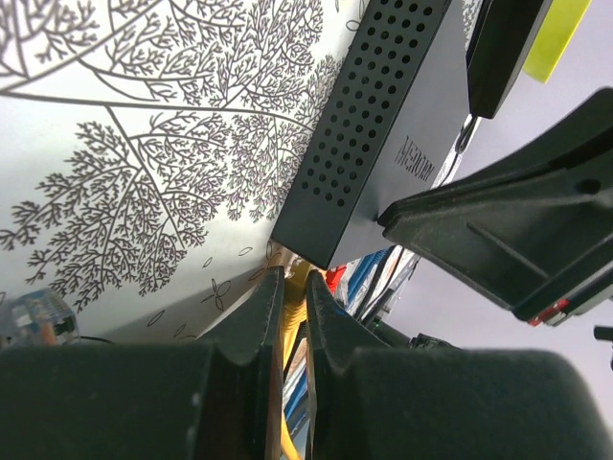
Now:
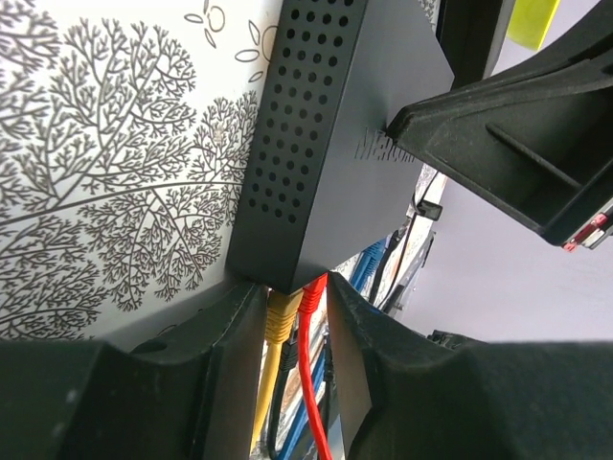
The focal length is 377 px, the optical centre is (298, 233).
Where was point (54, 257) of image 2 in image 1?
[208, 150]
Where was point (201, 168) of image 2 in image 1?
[302, 112]
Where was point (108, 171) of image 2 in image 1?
[254, 92]
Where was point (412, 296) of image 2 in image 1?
[396, 304]
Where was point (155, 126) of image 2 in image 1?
[287, 66]
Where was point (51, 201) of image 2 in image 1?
[220, 103]
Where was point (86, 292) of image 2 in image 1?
[214, 190]
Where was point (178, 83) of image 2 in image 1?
[308, 36]
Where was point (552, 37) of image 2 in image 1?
[557, 75]
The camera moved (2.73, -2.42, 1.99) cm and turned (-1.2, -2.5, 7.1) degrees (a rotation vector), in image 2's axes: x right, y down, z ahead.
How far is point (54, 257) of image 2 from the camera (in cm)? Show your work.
Match in image 1: (208, 150)
Lens distortion: small
Corrected for the turn = (208, 150) rotated by (1.2, 2.5, -7.1) degrees = (215, 153)
Shift in x = 215 - 54 = 161 px
Pixels from centre = 215 - 298 = -83 px
Depth = (focal length · move right - pixels from centre · move ahead) / shift = (377 · 2.73 - (-83) · 1.99) / 161 = (1029.21 - (-165.17)) / 161 = 1194.38 / 161 = 7.4 cm
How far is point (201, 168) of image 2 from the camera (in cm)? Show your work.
Match in image 1: (302, 112)
Lens distortion: small
Corrected for the turn = (302, 112) rotated by (1.2, 2.5, -7.1) degrees = (303, 103)
Shift in x = 303 - 201 = 102 px
Pixels from centre = 303 - 298 = 5 px
Depth = (focal length · move right - pixels from centre · move ahead) / shift = (377 · 2.73 - 5 · 1.99) / 102 = (1029.21 - 9.95) / 102 = 1019.26 / 102 = 10.0 cm
